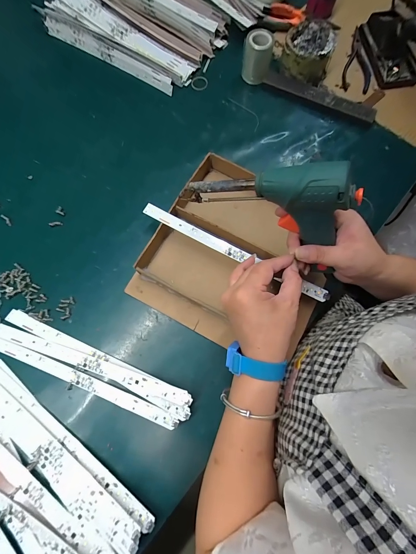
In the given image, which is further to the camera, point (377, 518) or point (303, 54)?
point (303, 54)

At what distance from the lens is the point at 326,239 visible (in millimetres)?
297

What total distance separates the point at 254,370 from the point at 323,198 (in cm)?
18.0

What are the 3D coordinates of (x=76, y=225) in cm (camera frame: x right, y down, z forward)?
(-21.2, -8.2, 42.4)

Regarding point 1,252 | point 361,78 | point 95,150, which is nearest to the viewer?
point 1,252

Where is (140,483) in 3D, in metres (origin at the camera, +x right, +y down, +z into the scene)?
(-0.084, 0.257, 0.329)

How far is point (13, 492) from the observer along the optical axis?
1.033ft

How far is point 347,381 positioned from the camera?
21.0 centimetres

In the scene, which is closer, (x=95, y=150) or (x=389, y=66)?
(x=95, y=150)

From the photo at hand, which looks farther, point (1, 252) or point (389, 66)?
point (389, 66)

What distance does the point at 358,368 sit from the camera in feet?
0.69

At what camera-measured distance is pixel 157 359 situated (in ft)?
1.22

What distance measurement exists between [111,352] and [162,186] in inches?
10.77

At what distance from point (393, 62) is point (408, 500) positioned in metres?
0.70

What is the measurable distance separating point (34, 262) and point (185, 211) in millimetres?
246

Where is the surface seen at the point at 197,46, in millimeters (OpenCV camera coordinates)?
(-20, -451, 516)

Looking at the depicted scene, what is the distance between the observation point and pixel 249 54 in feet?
1.51

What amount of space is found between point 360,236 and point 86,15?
0.64 meters

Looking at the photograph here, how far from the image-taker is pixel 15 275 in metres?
0.40

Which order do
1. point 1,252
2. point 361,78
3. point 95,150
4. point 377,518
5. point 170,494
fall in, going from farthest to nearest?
point 361,78, point 95,150, point 1,252, point 170,494, point 377,518

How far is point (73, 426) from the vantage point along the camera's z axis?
343mm

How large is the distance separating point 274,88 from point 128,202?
0.35 m

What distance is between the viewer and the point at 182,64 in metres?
0.50
